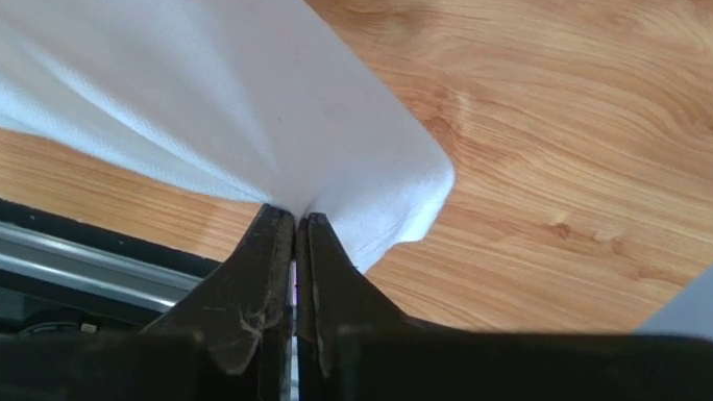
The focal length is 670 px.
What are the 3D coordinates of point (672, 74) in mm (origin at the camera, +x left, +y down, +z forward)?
(-118, -48, 259)

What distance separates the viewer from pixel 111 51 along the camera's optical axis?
0.645ft

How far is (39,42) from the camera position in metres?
0.199

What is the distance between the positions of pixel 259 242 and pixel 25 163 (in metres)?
0.207

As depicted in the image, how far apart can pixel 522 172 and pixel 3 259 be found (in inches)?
9.82

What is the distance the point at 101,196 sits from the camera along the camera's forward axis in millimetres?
295

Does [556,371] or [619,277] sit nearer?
[556,371]

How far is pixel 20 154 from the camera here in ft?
0.904

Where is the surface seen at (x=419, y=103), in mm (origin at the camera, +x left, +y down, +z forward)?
(-24, -38, 264)

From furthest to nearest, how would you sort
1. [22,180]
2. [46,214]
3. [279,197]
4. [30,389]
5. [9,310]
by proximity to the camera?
[9,310] → [46,214] → [22,180] → [279,197] → [30,389]

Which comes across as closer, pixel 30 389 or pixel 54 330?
pixel 30 389

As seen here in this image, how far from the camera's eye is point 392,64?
0.251 metres

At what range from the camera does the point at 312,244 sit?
0.115 metres

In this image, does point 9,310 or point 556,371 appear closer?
point 556,371

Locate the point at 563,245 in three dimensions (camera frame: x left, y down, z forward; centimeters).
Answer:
(-9.5, 2.0, 32.4)

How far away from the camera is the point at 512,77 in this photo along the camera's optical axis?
258 mm

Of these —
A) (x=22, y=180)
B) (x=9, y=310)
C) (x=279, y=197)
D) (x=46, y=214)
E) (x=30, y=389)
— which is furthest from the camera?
(x=9, y=310)

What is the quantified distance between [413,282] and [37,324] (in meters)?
0.192

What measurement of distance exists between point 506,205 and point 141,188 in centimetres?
16.2

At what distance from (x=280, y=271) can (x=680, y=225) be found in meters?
0.266

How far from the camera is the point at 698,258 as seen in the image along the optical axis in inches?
13.15

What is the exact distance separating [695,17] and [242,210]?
0.195m

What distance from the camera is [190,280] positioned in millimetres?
346
